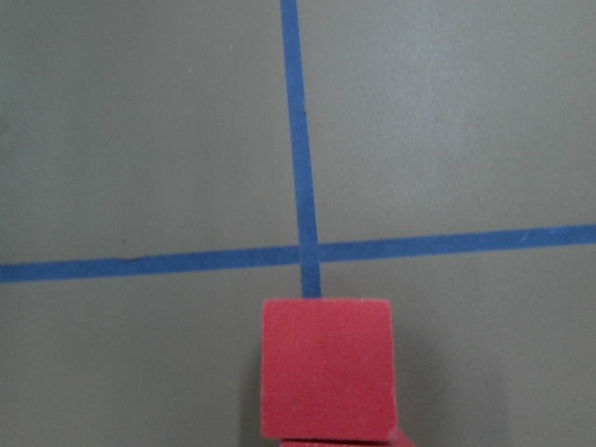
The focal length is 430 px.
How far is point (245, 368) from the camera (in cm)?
23.5
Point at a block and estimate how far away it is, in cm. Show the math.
Position in the image: (328, 374)
Opposite edges: (262, 370), (393, 370)
Size in pixels = 393 - 262 = 131 px
Physical size ≈ 5.6 cm
Depth = focal length * physical size / size in pixels = 430 * 5.6 / 131 = 18.4 cm
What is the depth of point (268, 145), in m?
0.265
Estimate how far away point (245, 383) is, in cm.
23.4
